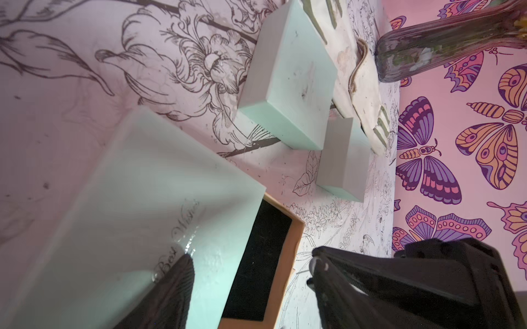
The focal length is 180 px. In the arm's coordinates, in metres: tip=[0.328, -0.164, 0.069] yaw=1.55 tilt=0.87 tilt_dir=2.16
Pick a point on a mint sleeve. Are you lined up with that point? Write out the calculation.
Mint sleeve: at (136, 205)
Where the gripper would land, going straight down: (227, 249)
Error right in the picture ≈ -0.047 m
Error up in the picture ≈ 0.033 m
Picture right, in the arm's axes = (cos(yaw), sin(yaw)) = (cos(1.55), sin(1.55)) = (0.021, 1.000)
Picture up, in the arm's axes = (-sin(yaw), cos(yaw)) = (-1.000, 0.021)
Move = error right × picture right + error up × picture up = -0.047 × (0.021, 1.000) + 0.033 × (-1.000, 0.021) = (-0.034, -0.046) m
New position = tip + move = (0.328, -0.164) + (-0.034, -0.046) = (0.294, -0.210) m
Length of the move = √((-0.034)² + (-0.046)²) = 0.057 m
Lined up (within 0.02 m)? 0.057 ≥ 0.02, so no
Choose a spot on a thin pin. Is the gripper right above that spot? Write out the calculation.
Thin pin: at (302, 271)
Where the gripper would land, going straight down: (227, 249)
Error right in the picture ≈ 0.146 m
Error up in the picture ≈ -0.087 m
Picture right, in the arm's axes = (cos(yaw), sin(yaw)) = (cos(1.55), sin(1.55)) = (0.021, 1.000)
Picture up, in the arm's axes = (-sin(yaw), cos(yaw)) = (-1.000, 0.021)
Move = error right × picture right + error up × picture up = 0.146 × (0.021, 1.000) + (-0.087) × (-1.000, 0.021) = (0.090, 0.144) m
New position = tip + move = (0.328, -0.164) + (0.090, 0.144) = (0.418, -0.020) m
Length of the move = √(0.090² + 0.144²) = 0.170 m
Lined up (within 0.02 m)? 0.170 ≥ 0.02, so no
